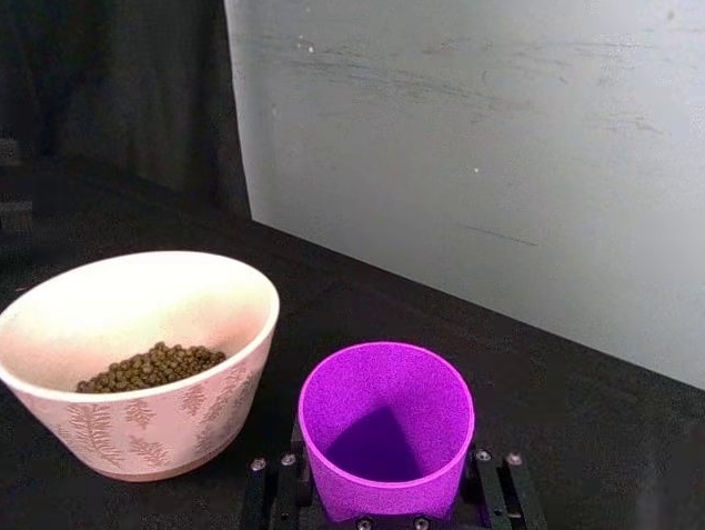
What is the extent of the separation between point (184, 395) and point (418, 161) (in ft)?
1.96

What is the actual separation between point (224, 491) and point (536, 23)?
61.0cm

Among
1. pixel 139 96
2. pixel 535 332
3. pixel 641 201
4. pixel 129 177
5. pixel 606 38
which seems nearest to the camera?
pixel 535 332

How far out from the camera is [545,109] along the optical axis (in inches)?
22.65

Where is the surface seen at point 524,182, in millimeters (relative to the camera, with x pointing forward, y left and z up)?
(623, -246, 117)

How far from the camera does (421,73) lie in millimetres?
654

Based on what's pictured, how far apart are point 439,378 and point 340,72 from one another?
68.8 cm

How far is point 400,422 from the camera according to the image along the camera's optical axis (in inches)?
6.34

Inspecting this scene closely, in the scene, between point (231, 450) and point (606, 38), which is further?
point (606, 38)

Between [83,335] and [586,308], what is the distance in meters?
0.63

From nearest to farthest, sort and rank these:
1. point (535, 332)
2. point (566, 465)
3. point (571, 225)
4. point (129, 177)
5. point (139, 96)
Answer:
point (566, 465) → point (535, 332) → point (571, 225) → point (129, 177) → point (139, 96)

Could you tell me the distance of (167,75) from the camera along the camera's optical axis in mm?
773

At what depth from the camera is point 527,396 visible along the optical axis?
0.30 metres

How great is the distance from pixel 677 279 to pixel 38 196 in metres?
0.84

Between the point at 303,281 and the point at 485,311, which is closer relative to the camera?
the point at 485,311

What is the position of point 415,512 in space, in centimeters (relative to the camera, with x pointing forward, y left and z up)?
(11.8, -1.7, -6.7)

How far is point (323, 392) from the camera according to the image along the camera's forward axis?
15.1 centimetres

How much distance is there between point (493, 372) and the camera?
320 mm

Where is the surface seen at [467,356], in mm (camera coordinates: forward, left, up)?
(334, -88, -70)

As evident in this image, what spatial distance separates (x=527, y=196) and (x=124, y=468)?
589 millimetres

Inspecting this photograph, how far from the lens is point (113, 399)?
16.8 cm

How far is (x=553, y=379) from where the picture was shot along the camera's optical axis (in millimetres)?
315

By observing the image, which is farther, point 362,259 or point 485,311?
point 362,259
